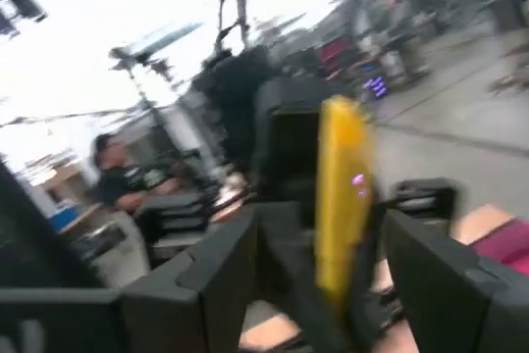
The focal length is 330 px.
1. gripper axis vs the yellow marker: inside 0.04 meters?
yes
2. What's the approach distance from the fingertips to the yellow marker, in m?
0.024 meters
